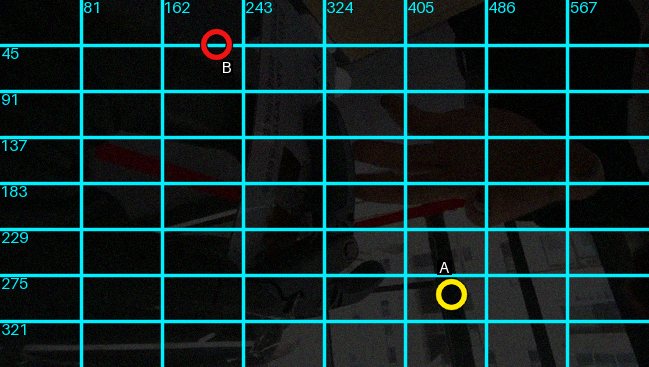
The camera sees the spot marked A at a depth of 10 ft.
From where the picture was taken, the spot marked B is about 5 ft away.
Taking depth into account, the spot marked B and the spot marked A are 9 ft apart.
